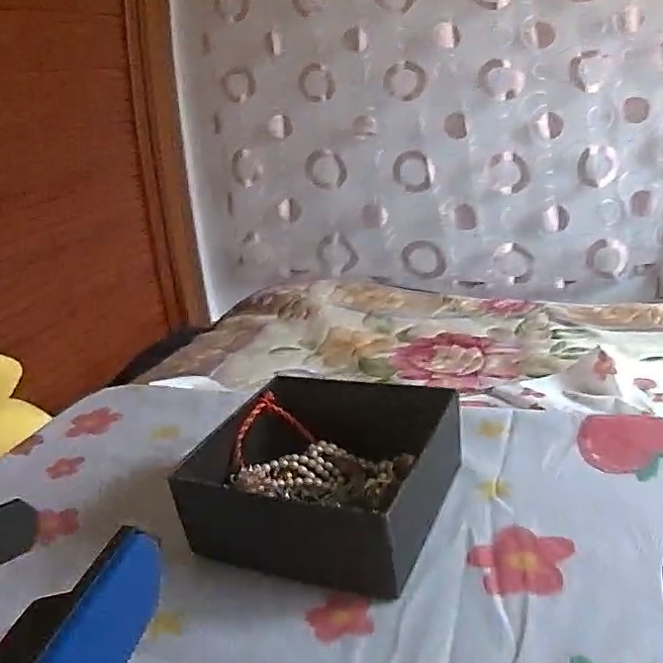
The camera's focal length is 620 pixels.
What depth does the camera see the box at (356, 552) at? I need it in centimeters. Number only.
28

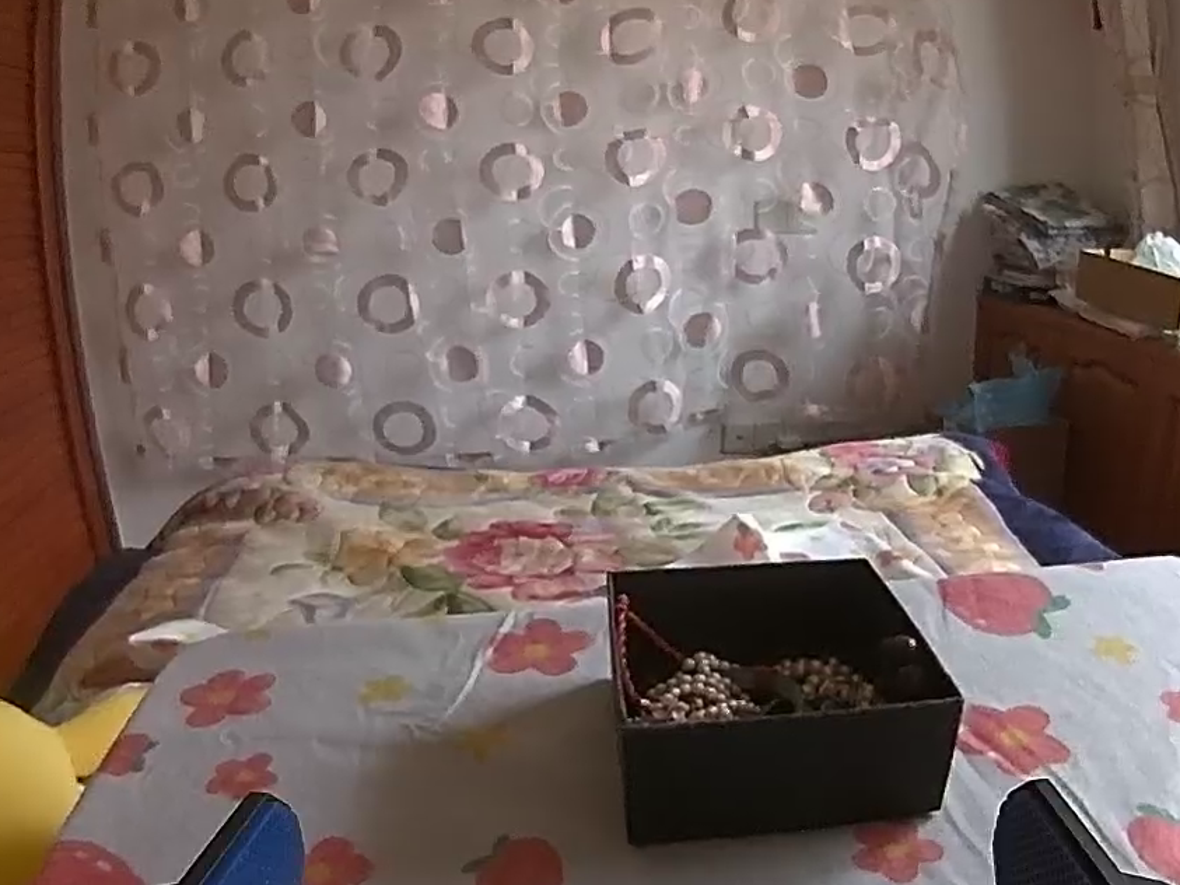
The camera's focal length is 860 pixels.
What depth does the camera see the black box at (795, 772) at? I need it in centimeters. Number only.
30

